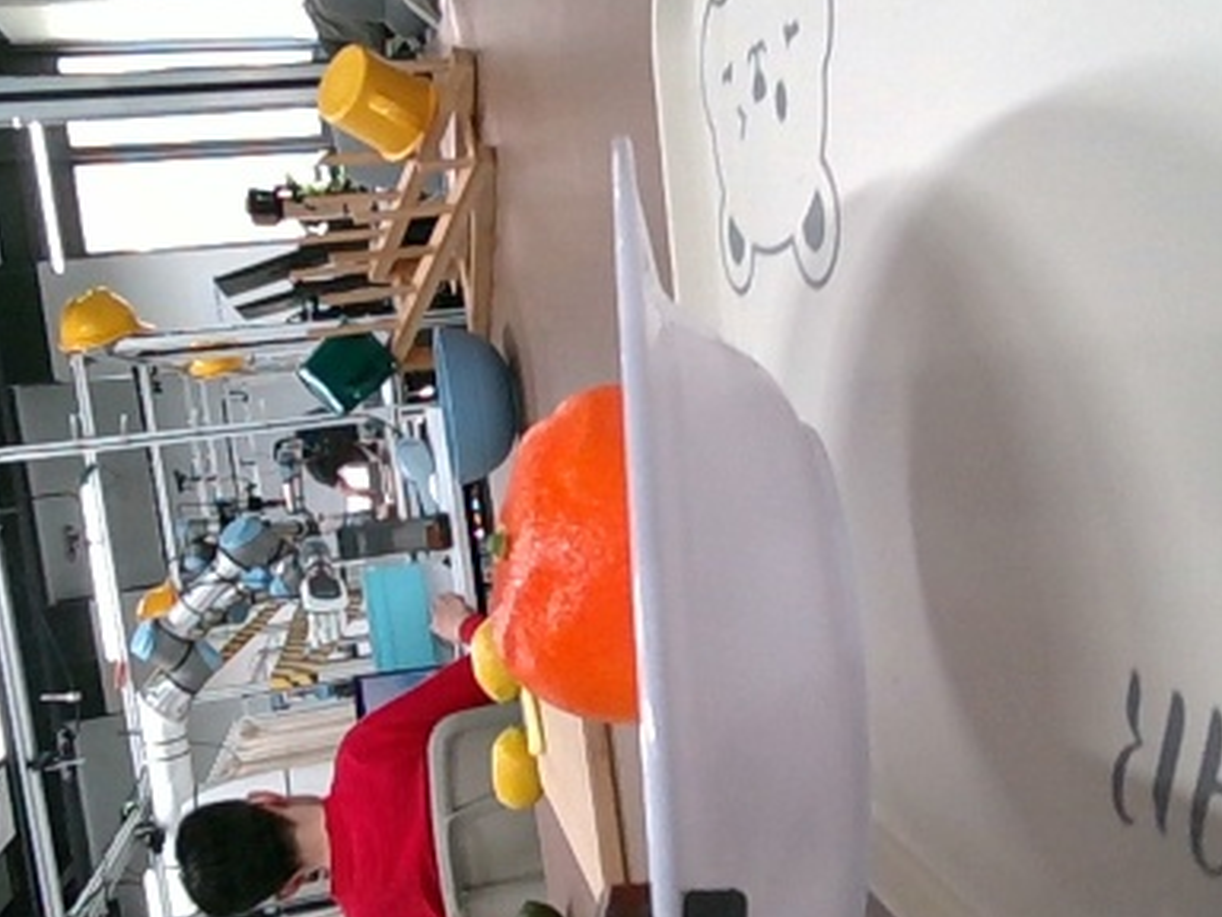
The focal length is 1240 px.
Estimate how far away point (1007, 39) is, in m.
0.22
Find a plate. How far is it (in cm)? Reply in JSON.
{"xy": [755, 743], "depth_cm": 17.3}
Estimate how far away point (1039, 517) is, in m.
0.24
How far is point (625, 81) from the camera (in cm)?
51.5
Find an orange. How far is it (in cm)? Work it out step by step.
Pixel: (564, 625)
Endpoints: (553, 414), (566, 707)
Size in the image = √((566 − 553)² + (707 − 414)²) = 293 px
Actual size ≈ 6.0 cm
Depth = focal length × actual size / size in the image = 1240 × 6.0 / 293 = 25.4 cm
